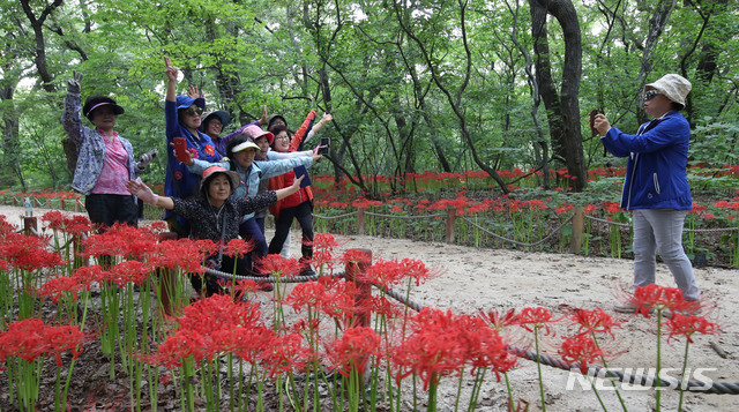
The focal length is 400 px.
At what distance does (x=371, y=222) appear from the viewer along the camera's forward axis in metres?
8.22

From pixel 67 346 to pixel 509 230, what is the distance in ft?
23.1

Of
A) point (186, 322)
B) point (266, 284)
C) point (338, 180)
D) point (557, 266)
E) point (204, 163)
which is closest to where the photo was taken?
point (186, 322)

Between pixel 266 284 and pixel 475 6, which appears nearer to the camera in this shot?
pixel 266 284

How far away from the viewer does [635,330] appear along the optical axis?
3092 mm

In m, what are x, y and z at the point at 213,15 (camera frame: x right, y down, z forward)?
(-3.33, -4.05, 8.47)

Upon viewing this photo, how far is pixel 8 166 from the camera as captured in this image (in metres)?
21.5

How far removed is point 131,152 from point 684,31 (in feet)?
32.2

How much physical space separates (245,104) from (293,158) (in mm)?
5206

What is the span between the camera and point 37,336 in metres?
1.19

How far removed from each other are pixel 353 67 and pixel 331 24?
1101 mm

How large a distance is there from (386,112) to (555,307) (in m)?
7.20

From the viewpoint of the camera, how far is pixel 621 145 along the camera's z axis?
116 inches

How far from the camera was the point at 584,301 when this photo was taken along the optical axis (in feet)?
12.6

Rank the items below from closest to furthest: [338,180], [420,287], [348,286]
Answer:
[348,286] → [420,287] → [338,180]

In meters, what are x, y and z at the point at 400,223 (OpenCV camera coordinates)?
(0.62, 0.35, 8.06)

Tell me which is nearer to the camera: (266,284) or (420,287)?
(266,284)

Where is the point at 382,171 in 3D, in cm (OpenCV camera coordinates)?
(53, -137, 1580)

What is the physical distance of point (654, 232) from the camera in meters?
3.03

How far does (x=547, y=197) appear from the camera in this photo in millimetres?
7188

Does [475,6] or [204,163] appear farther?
[475,6]

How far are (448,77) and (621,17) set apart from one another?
8.22 meters

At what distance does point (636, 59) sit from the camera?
9.87 meters
